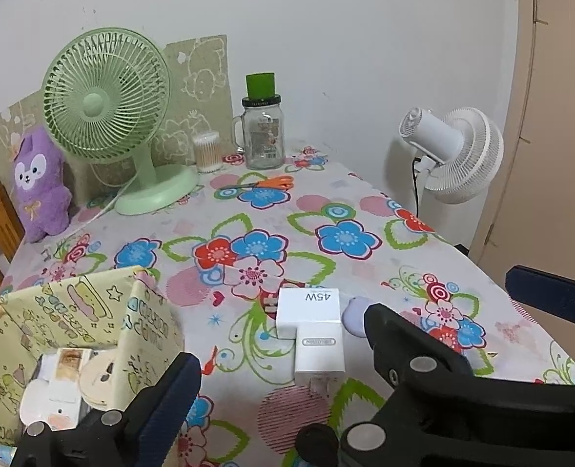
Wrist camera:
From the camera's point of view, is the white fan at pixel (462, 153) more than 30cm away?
yes

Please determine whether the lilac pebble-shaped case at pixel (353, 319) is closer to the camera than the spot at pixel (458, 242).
yes

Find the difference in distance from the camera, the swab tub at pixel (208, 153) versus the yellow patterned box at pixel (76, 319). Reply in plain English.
The range offset of the swab tub at pixel (208, 153) beyond the yellow patterned box at pixel (76, 319) is 36.0cm.

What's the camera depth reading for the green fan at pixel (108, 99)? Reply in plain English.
The green fan at pixel (108, 99) has a depth from the camera of 32.8cm.

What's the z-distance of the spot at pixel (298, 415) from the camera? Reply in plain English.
The spot at pixel (298, 415) sits 19.9cm from the camera.

